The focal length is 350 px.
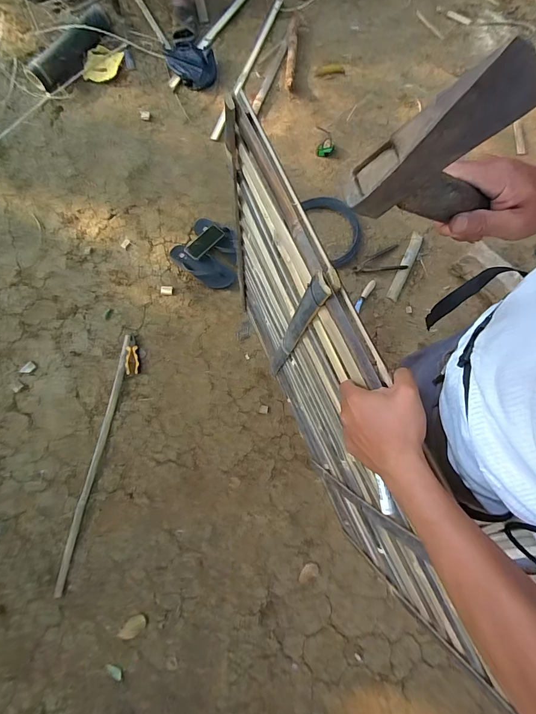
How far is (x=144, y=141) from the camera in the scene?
5.033 feet

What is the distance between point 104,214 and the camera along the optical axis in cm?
147.9

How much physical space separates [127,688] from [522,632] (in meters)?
1.409

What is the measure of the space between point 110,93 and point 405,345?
5.789ft

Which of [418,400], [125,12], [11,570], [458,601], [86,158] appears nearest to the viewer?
[458,601]

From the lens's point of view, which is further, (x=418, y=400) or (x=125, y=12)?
(x=125, y=12)

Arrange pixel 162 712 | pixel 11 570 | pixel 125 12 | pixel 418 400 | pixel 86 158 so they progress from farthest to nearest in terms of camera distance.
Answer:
pixel 125 12
pixel 86 158
pixel 11 570
pixel 162 712
pixel 418 400

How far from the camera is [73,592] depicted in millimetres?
1256

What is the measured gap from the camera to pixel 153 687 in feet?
3.824

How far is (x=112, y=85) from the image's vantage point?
163.3 centimetres

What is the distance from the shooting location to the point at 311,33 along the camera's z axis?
1604mm

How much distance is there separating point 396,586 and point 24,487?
4.224ft

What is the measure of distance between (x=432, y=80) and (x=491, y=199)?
1.715 m

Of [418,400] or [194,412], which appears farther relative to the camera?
[194,412]

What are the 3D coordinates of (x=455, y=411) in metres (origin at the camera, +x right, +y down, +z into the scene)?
(0.218, 0.062, 0.388)

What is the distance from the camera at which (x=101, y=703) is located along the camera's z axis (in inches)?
46.01

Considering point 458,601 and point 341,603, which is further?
point 341,603

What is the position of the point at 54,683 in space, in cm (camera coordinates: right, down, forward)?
(-67.4, 104.0, 120.9)

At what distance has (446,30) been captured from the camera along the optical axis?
156.0cm

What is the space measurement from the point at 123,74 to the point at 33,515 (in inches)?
77.03

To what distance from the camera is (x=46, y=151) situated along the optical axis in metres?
1.553

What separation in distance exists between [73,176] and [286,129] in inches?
37.52

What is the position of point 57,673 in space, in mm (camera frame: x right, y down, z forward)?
(-669, 1014, 1215)
